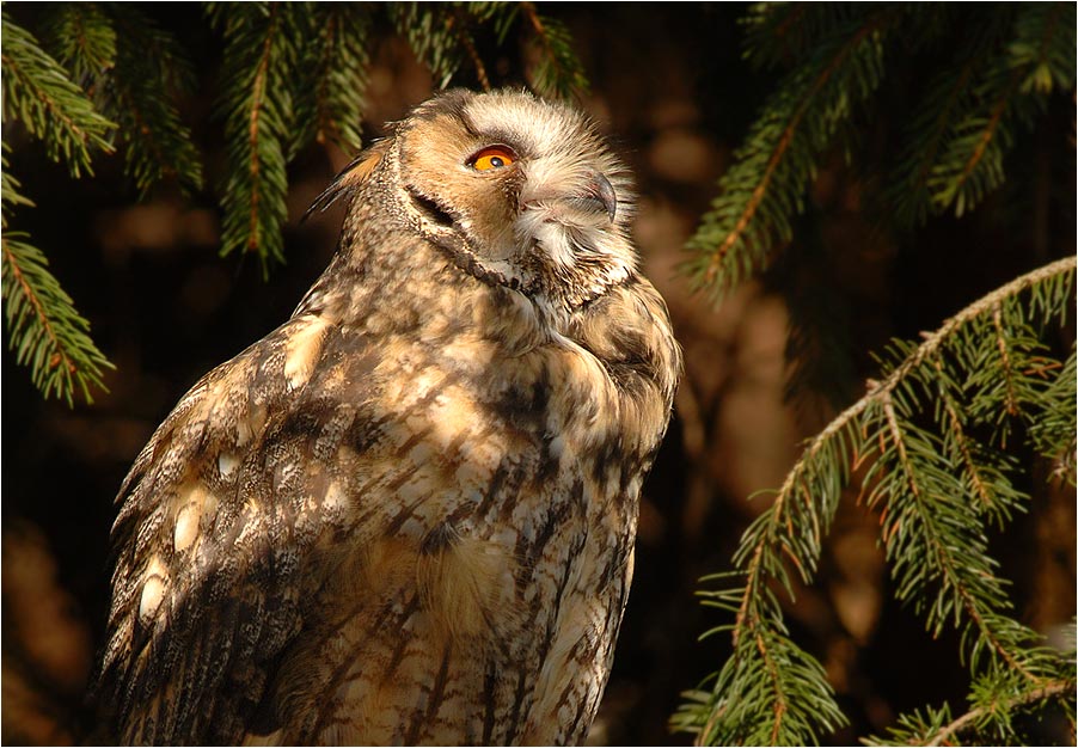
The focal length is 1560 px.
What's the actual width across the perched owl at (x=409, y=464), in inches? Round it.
The perched owl at (x=409, y=464): about 6 in.
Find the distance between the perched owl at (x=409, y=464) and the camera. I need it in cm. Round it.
Roughly 49 cm.
